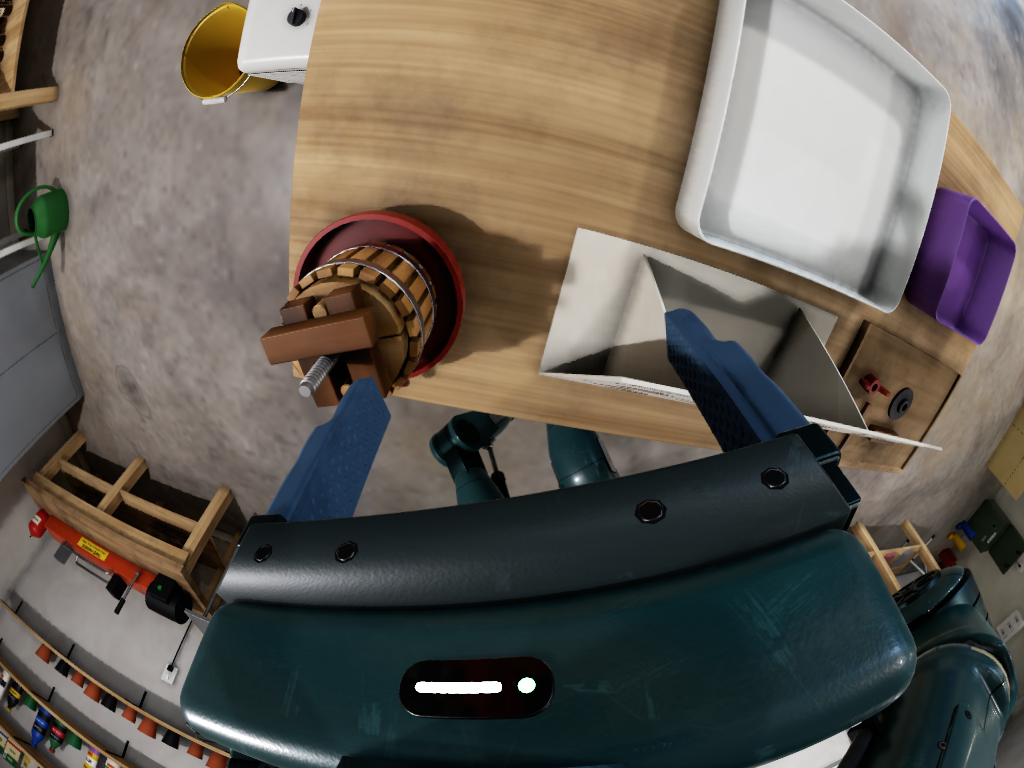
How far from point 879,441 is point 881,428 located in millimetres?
25

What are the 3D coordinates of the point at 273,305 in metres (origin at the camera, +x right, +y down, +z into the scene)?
(-0.864, -0.284, 1.318)

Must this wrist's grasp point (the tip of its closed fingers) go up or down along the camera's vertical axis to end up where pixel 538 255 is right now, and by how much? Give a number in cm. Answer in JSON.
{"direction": "up", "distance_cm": 14.0}

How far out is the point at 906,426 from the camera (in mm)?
585

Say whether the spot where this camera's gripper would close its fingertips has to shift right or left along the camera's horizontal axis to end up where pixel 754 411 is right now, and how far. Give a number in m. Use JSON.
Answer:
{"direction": "right", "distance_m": 0.054}

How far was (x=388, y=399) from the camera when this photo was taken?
1.526 meters

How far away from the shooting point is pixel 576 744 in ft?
0.103

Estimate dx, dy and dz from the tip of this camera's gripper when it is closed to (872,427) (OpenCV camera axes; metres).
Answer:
(0.673, 0.088, 0.417)

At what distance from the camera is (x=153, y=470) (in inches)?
71.88

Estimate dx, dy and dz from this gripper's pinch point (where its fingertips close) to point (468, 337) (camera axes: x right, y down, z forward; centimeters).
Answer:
(-5.7, -5.1, 35.9)

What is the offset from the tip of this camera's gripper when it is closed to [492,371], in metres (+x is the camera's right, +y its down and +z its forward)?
(-0.028, -0.010, 0.385)

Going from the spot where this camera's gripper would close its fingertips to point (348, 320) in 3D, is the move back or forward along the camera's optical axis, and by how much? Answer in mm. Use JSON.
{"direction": "forward", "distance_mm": 137}

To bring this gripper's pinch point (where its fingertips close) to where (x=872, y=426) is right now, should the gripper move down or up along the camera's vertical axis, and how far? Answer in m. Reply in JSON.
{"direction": "down", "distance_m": 0.086}

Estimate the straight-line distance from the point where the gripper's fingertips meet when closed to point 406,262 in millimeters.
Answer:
285

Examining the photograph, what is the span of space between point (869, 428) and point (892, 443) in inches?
3.67

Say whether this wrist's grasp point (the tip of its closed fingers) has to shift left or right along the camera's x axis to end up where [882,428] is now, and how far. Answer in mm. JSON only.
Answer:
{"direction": "right", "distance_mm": 713}

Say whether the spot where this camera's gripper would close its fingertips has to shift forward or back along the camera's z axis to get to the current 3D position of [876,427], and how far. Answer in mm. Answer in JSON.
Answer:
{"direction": "forward", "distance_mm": 417}

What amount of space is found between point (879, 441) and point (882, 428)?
0.026 metres

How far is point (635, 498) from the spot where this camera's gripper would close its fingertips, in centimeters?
9.7

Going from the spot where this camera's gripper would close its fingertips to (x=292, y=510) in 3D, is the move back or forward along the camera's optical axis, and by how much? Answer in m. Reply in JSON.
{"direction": "back", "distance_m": 0.057}
